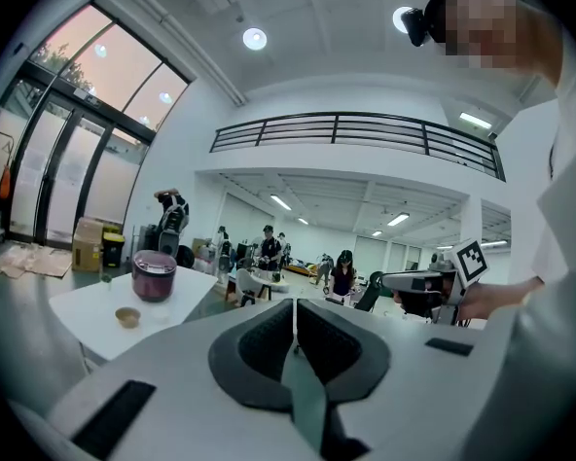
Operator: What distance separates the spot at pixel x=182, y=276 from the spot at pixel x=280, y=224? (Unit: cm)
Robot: approximately 499.3 centimeters
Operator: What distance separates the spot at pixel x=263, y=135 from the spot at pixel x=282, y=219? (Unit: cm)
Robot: approximately 361.3 centimeters
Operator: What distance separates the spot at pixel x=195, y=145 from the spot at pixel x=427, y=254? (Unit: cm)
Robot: approximately 857.3 centimeters
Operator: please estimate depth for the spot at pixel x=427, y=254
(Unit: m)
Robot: approximately 4.449 meters
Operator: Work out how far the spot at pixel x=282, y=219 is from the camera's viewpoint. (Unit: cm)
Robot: approximately 600.8 centimeters
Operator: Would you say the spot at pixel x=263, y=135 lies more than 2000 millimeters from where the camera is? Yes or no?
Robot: yes
